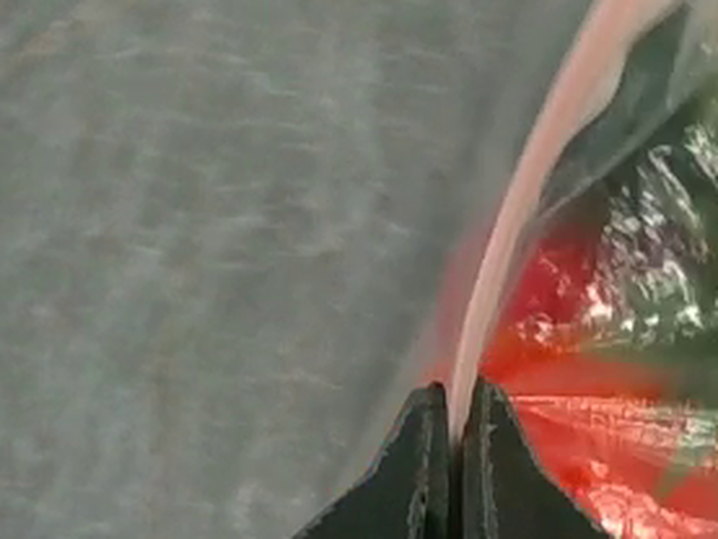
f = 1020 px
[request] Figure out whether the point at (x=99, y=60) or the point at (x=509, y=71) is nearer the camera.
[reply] The point at (x=509, y=71).
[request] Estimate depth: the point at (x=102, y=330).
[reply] The depth is 47.4 centimeters.
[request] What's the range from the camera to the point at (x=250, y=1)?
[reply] The point at (x=250, y=1) sits about 48.1 centimeters away.
